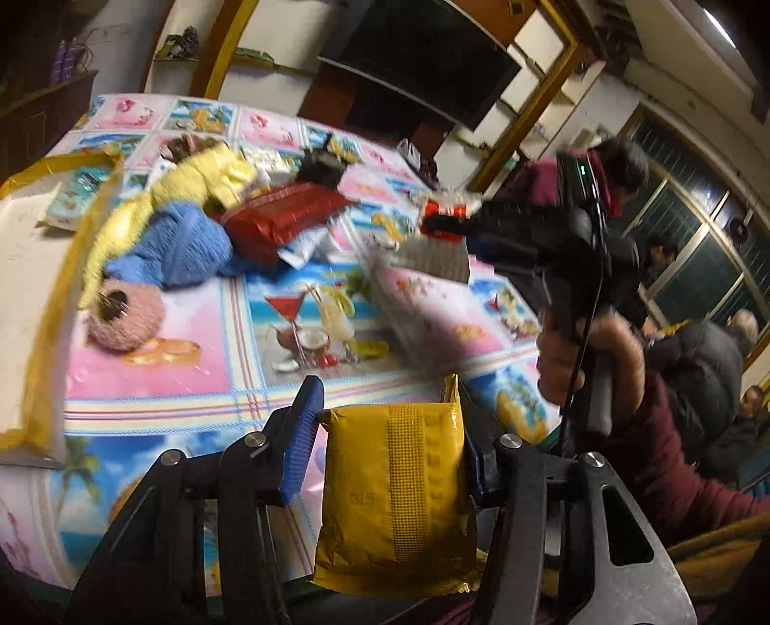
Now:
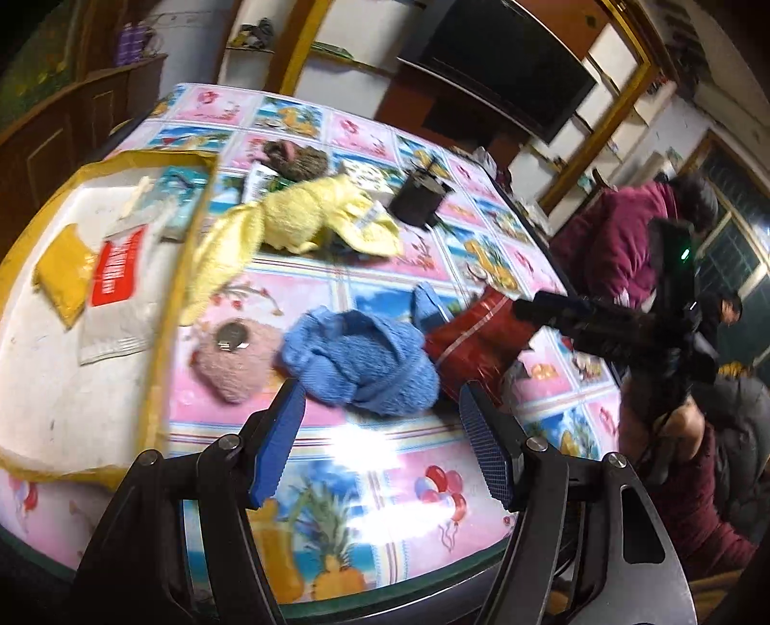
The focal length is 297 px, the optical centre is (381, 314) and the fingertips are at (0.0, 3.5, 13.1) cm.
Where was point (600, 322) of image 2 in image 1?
[499, 228]
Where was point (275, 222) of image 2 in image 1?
[161, 198]
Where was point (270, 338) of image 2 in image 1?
[147, 300]
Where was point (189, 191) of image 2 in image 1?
[95, 186]
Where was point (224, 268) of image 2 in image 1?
[113, 248]
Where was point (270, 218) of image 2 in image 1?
[156, 196]
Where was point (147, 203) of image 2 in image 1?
[58, 203]
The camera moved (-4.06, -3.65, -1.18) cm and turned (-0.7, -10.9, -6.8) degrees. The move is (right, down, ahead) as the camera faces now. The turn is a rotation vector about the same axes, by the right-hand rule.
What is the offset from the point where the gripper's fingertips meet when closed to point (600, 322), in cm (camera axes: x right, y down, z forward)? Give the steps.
In image 1: (499, 228)
Lens distortion: too large to triangulate
Estimated depth ≈ 15.2 cm
Right of the camera ≈ 14.0 cm
Down from the camera ≈ 0.5 cm
From the fingertips = (right, down, depth) − fingertips = (14.0, 0.5, 15.2) − (0.0, 3.5, 13.1) = (14.0, -3.0, 2.1) cm
Between the fingers? no
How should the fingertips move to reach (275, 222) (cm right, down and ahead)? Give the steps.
In image 1: (161, 198)
Lens distortion: too large to triangulate
Estimated depth ≈ 21.8 cm
Right of the camera ≈ -8.4 cm
Down from the camera ≈ -7.3 cm
From the fingertips = (right, down, depth) − fingertips = (-8.4, -7.3, 21.8) − (0.0, 3.5, 13.1) = (-8.4, -10.8, 8.7) cm
Between the fingers? no
